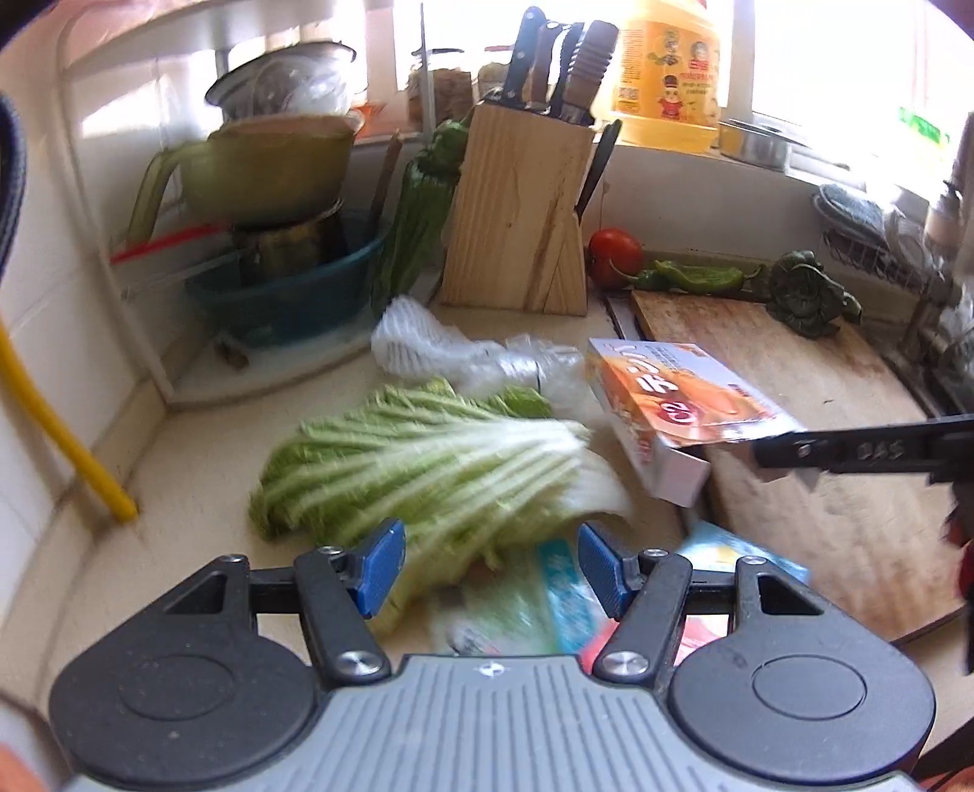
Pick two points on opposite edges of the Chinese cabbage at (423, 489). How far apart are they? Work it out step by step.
True size ≈ 16.3 cm
Endpoints: (313, 543), (568, 420)
Apparent size = sqrt((568 - 313)^2 + (543 - 420)^2) = 283 px
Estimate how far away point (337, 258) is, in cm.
41.8
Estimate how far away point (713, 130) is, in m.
0.419
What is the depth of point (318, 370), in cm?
39.1
